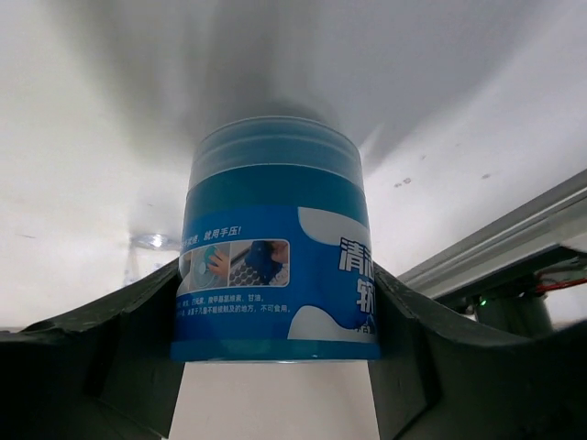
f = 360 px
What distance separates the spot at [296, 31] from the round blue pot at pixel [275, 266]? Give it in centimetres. 6.6 centimetres.
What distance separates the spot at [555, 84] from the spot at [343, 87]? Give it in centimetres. 7.4 centimetres.
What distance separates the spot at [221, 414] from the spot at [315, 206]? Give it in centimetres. 49.7 centimetres.
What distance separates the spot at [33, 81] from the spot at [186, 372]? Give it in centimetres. 48.1 centimetres.
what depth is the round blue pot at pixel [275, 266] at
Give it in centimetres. 9.2 centimetres.
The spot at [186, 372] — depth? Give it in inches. 20.1 inches.
